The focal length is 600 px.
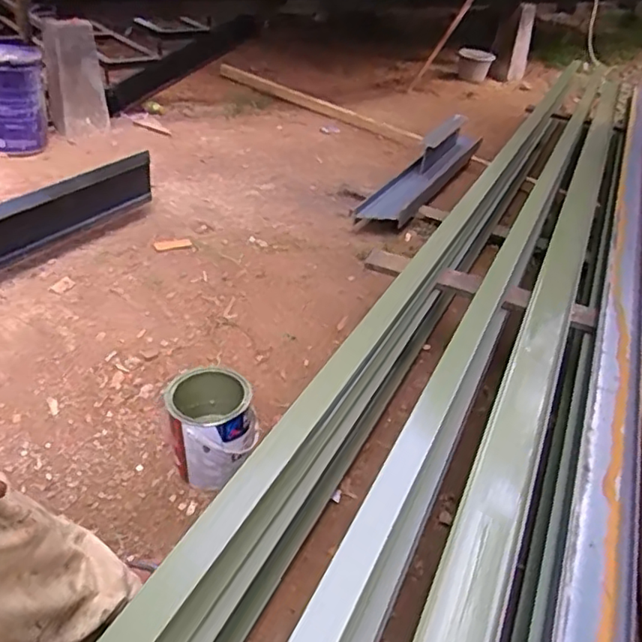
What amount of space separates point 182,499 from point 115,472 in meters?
0.157

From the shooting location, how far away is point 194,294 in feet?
5.850

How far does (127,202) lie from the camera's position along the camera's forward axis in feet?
6.665

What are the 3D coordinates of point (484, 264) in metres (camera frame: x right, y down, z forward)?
(0.566, -0.196, 2.066)

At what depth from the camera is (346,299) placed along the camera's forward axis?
1.842m

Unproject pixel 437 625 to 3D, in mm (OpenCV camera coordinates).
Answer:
(166, 433, 850)

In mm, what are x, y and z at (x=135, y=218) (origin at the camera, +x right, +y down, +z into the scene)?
(-657, -362, 2118)

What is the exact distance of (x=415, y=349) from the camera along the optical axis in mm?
1585

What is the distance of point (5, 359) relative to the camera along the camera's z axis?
147.5cm

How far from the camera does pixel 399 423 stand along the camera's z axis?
57.57 inches

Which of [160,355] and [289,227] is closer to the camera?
[160,355]

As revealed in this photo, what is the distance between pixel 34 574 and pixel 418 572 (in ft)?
2.207

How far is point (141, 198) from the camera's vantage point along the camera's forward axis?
2.079 metres

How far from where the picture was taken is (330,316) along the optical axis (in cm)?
178.3

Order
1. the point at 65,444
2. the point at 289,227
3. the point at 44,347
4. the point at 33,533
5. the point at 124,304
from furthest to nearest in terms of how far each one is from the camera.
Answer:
the point at 289,227, the point at 124,304, the point at 44,347, the point at 65,444, the point at 33,533

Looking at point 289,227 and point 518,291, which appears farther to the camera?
point 289,227

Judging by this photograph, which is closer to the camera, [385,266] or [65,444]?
[65,444]

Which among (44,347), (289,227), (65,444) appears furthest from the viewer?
(289,227)

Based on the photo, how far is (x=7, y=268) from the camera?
1769 mm

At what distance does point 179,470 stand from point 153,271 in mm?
842

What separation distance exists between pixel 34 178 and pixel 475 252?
6.148 feet

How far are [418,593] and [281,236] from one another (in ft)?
4.514

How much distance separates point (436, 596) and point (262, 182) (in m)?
2.036
